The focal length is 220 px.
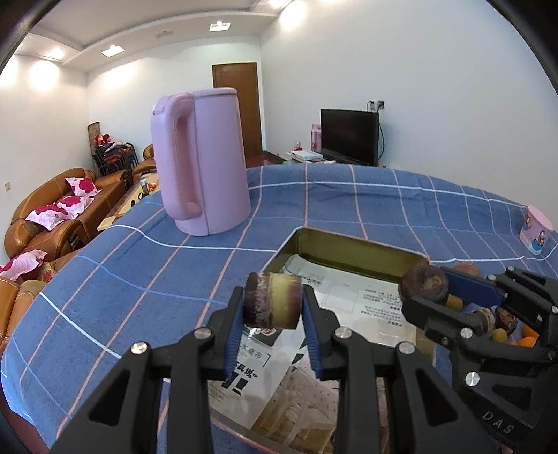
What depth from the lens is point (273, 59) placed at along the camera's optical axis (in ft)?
8.66

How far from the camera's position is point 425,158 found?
43.13 inches

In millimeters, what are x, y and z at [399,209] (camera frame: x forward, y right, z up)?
(330, 226, 53)

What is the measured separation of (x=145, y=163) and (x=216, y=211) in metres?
3.24

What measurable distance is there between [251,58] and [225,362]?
15.261 ft

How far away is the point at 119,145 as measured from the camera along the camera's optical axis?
270.2 centimetres

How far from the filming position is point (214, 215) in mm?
305

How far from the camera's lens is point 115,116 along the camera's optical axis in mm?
2671

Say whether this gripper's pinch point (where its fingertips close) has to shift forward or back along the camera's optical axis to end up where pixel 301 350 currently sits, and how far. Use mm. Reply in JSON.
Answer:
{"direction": "forward", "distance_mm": 25}

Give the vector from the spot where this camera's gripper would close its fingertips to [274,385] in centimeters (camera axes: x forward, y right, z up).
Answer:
(0.0, 0.1, -7.3)

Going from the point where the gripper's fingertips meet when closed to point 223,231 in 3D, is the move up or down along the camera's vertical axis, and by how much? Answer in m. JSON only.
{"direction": "up", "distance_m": 0.046}

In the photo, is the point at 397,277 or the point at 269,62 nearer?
the point at 397,277

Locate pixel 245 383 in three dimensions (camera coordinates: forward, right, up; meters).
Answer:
(0.131, -0.020, -0.107)

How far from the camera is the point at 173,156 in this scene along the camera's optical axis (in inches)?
7.88

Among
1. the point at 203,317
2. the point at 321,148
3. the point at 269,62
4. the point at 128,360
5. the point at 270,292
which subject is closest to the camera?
the point at 128,360

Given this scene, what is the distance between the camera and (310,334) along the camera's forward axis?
84 millimetres

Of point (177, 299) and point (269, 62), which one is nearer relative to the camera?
point (177, 299)

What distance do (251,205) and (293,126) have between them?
288.6 cm

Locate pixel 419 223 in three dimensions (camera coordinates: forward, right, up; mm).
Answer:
(306, 254, 27)

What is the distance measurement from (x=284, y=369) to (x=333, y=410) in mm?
51

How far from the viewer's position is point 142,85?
260.0 centimetres

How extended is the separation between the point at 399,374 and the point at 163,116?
0.870ft

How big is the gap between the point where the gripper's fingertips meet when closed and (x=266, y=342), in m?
0.06

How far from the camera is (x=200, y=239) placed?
307 millimetres

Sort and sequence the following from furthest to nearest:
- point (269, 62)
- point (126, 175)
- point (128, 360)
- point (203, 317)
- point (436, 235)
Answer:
point (269, 62)
point (126, 175)
point (436, 235)
point (203, 317)
point (128, 360)

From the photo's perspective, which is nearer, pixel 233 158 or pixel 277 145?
pixel 233 158

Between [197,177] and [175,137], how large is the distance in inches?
2.94
